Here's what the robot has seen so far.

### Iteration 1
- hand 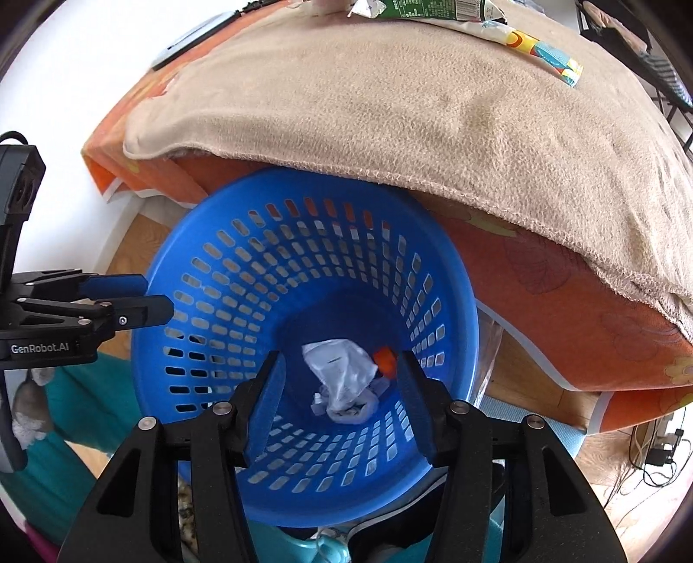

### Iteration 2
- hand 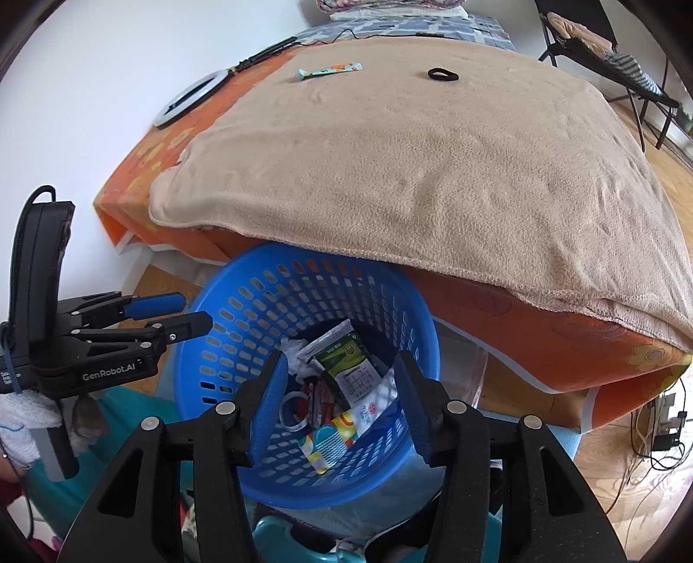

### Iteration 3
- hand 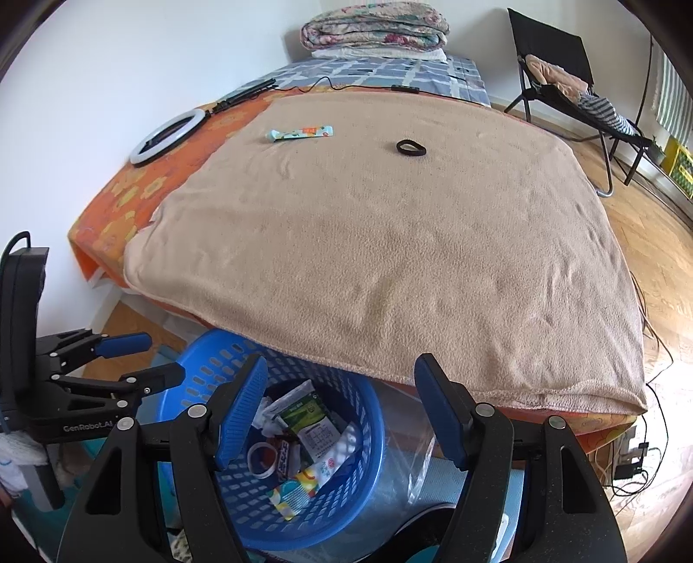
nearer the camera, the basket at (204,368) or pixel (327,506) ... Pixel (327,506)
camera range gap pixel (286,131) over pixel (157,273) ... 0.13 metres
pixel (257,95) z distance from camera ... 0.59 metres
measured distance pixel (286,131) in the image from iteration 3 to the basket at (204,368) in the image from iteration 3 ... 0.38 metres
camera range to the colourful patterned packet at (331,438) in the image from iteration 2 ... 0.24 metres
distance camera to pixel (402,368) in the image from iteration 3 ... 0.18 metres
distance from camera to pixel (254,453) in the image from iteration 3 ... 0.38 metres
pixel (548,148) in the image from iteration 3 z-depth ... 0.33 metres
